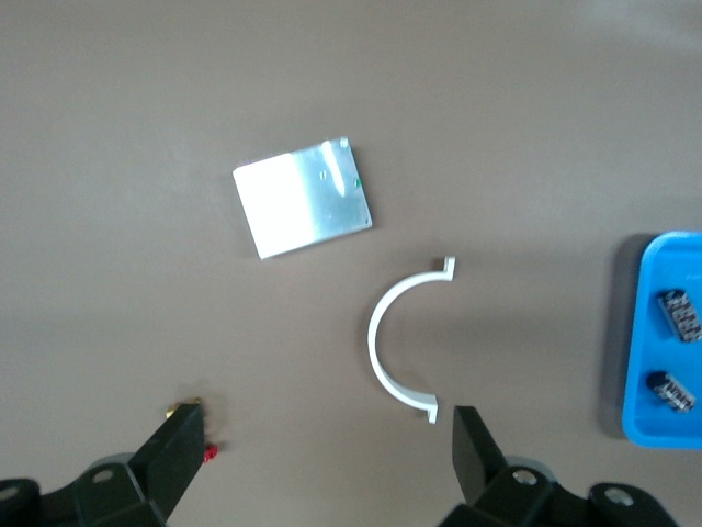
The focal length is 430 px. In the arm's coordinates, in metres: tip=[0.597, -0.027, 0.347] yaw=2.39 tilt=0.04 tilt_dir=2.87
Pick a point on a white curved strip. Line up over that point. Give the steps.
White curved strip: at (425, 401)
Where the gripper would land: (337, 298)
Error right in the picture ~ 0.103 m
Error up in the picture ~ -0.126 m
Picture right, in the arm's axes = (cos(yaw), sin(yaw)) = (cos(2.39), sin(2.39)) = (-0.731, 0.683)
Picture up, in the arm's axes = (-sin(yaw), cos(yaw)) = (-0.683, -0.731)
Move = error right * picture right + error up * picture up = 0.103 * (-0.731, 0.683) + (-0.126) * (-0.683, -0.731) = (0.011, 0.162) m
Target = tip + move = (0.597, -0.027) + (0.011, 0.162) = (0.608, 0.135) m
Length of the move = sqrt(0.011**2 + 0.162**2) = 0.162 m
Lined up already (within 0.02 m)? 0.162 >= 0.02, so no
